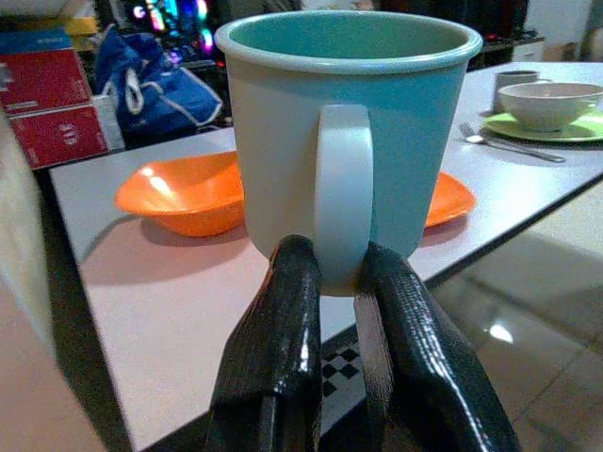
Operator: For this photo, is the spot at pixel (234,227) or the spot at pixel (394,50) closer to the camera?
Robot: spot at pixel (394,50)
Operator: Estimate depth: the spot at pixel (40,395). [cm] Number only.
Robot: 34.6
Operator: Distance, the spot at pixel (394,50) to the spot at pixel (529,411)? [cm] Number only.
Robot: 105.7
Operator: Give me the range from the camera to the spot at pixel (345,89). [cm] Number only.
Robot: 9.7
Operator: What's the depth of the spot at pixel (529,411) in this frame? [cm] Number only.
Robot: 92.3
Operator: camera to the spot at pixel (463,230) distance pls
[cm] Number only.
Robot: 39.9
